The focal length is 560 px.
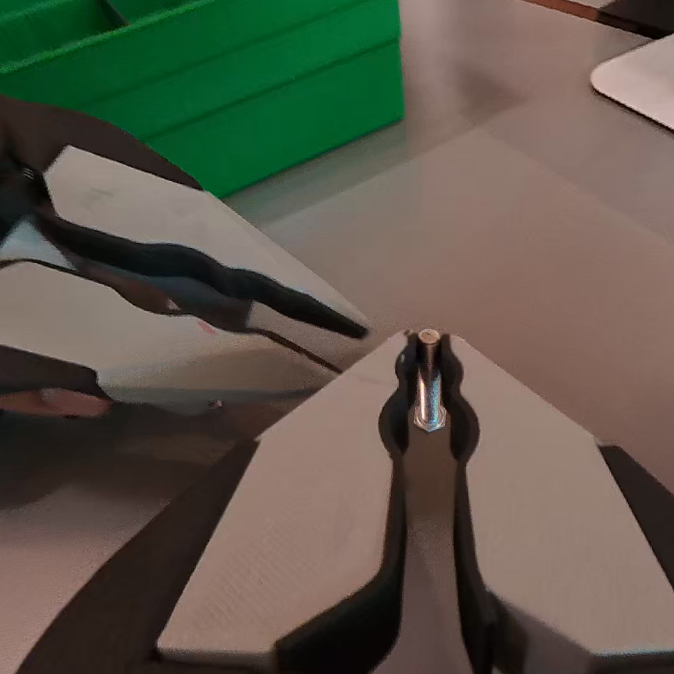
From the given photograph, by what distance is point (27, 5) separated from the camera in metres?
0.455

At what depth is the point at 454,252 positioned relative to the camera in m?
0.290

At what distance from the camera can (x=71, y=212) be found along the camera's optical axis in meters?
0.176

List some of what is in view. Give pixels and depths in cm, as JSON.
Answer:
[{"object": "green bin", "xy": [168, 49], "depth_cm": 31.0}, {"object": "silver bolt", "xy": [426, 384], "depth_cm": 13.3}]

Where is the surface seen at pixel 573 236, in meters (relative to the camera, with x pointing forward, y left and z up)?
(0.275, -0.124, 0.050)

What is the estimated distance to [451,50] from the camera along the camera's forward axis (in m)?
0.461

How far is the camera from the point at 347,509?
0.081 meters

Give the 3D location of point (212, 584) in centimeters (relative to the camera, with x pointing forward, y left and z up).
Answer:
(7.2, 1.5, -3.2)

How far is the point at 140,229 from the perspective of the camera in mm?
175

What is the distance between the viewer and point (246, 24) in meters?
0.318

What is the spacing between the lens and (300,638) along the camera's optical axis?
0.208ft
